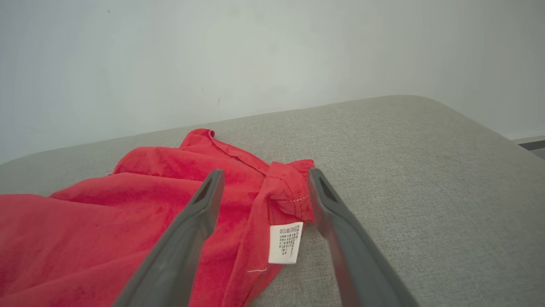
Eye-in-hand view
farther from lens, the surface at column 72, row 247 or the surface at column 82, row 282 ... the surface at column 72, row 247
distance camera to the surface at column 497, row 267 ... 6in
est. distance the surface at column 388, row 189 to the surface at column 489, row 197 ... 4in
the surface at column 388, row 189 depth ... 8in
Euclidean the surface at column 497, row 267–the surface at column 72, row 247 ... 14in
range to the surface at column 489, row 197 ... 7in
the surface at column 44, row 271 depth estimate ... 7in
